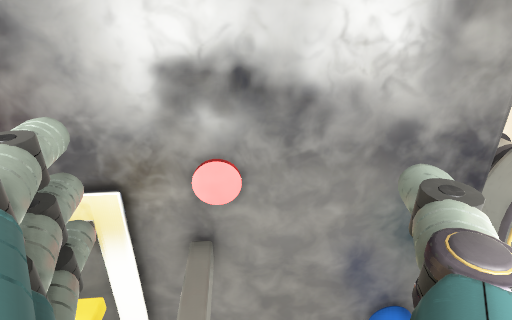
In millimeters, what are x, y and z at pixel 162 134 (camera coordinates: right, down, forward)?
(-106, -29, 345)

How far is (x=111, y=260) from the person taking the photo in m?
0.39

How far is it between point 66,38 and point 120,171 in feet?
0.49

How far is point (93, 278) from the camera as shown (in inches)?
15.90

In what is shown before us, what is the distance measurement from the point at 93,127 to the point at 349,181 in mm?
312

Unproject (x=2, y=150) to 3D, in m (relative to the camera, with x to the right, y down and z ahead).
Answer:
(-0.107, -0.004, 0.129)

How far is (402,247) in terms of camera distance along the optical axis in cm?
44.5

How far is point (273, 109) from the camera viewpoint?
34.4 centimetres

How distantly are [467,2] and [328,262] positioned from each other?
1.175ft

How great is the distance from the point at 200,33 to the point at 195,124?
0.10 meters

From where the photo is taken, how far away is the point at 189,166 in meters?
0.36

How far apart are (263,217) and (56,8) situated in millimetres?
318

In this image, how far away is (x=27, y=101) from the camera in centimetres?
31.9

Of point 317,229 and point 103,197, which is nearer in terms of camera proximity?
point 103,197

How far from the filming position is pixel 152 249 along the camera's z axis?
0.41 meters

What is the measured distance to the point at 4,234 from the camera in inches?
3.38

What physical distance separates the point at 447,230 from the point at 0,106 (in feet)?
1.34

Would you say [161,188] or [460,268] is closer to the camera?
[460,268]

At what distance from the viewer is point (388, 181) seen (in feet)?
1.30

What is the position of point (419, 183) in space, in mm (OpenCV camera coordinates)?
(99, 14, 183)

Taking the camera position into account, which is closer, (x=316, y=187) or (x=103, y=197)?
(x=103, y=197)

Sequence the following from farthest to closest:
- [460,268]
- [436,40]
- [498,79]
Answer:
1. [498,79]
2. [436,40]
3. [460,268]

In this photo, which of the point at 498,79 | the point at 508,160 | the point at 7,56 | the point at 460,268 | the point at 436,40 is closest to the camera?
the point at 460,268
